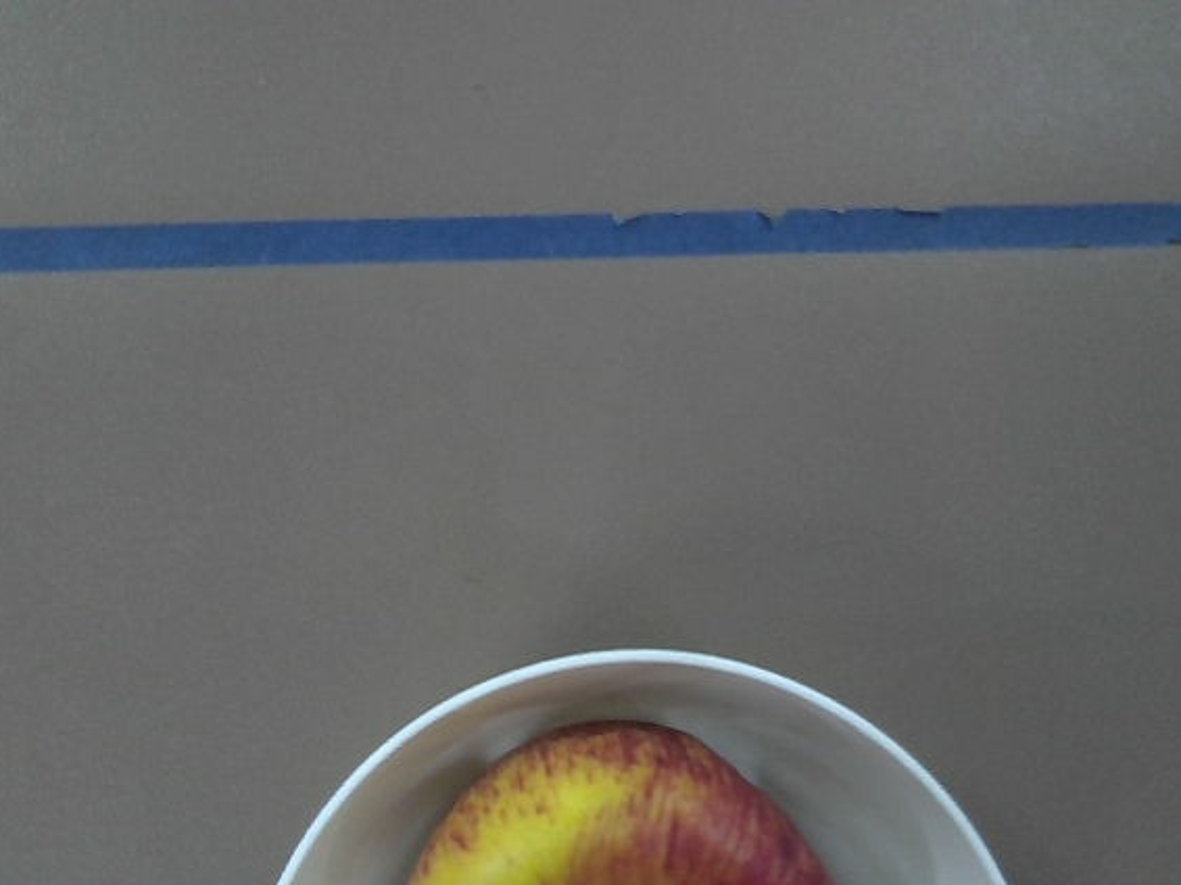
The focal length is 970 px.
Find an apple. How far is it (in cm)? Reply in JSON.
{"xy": [614, 867], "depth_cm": 14.5}
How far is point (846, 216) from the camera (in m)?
0.204
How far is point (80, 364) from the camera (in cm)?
20.1
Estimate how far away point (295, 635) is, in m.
0.195
